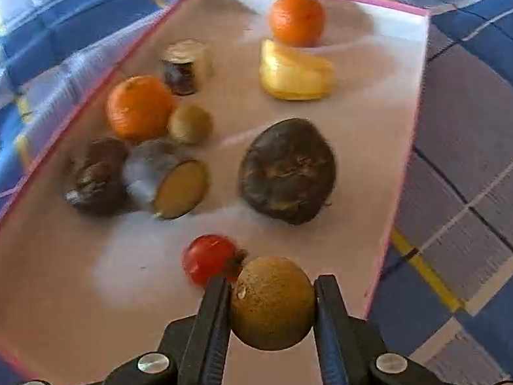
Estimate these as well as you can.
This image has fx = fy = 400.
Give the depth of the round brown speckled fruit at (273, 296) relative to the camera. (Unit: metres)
0.11
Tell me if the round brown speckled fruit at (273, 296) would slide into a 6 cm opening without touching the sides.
yes
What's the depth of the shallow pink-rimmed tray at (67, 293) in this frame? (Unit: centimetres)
19
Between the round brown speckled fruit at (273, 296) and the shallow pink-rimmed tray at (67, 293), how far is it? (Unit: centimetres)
14
